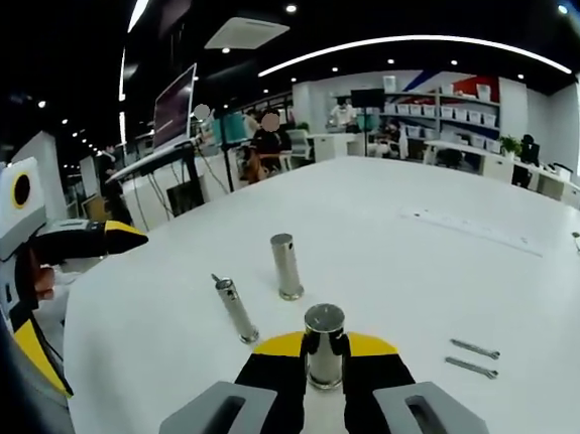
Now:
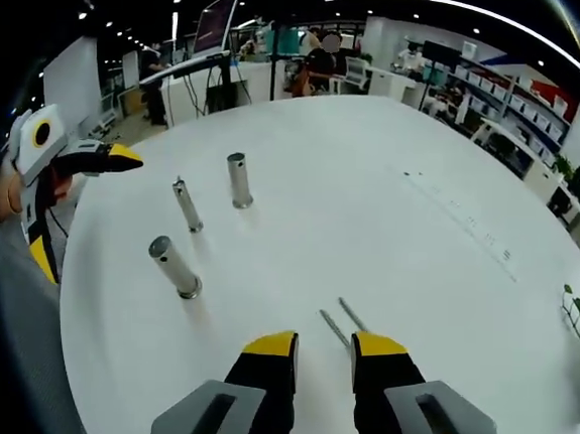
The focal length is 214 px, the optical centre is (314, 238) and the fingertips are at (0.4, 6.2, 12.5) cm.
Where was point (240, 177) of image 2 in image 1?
[289, 262]
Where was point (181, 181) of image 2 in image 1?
[226, 281]
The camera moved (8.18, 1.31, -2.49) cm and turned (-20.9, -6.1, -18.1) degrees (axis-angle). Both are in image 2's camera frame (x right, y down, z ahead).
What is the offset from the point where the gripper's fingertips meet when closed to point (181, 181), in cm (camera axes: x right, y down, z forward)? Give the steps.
Same point in image 1: (226, 281)
Lens distortion: too large to triangulate
Estimated depth ≈ 17.1 cm
Right of the camera ≈ -12.8 cm
Down from the camera ≈ -5.5 cm
From the fingertips = (right, down, depth) - fingertips = (-12.8, -5.5, 17.1) - (0.4, 6.2, 12.5) = (-13.2, -11.7, 4.6) cm
Between the fingers? no
